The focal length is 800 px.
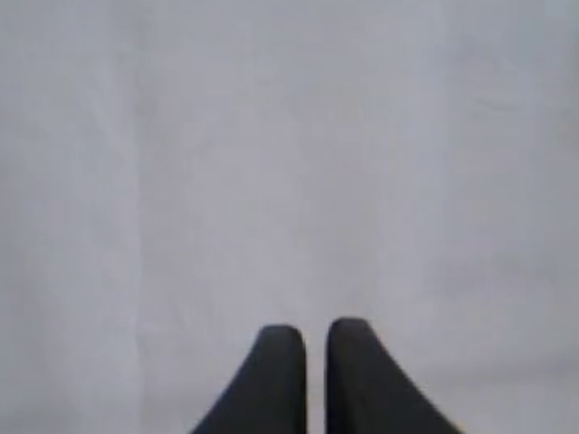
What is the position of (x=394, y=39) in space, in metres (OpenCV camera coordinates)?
(0.091, -0.153, 0.690)

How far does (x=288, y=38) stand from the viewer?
0.69m

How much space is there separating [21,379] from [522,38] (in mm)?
547

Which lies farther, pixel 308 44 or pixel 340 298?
pixel 340 298

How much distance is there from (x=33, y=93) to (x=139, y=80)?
93mm

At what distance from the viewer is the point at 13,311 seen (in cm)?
73.8

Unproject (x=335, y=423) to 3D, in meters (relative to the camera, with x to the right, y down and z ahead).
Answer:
(0.006, 0.026, 0.101)

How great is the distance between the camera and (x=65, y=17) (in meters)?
0.68

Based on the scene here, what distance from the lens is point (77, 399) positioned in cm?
75.5

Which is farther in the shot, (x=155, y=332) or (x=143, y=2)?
(x=155, y=332)

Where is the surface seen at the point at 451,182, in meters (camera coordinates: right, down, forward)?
(0.145, -0.031, 0.717)

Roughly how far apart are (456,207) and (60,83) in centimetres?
36.6

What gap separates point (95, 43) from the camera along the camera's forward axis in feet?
2.25

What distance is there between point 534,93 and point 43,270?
0.47 metres

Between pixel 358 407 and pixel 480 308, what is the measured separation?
674 millimetres

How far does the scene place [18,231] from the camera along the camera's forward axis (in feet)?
2.37

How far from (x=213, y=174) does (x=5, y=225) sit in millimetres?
193

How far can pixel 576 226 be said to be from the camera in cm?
72.5

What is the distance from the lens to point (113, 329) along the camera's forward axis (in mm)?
742

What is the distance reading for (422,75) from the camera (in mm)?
696

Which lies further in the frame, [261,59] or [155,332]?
[155,332]
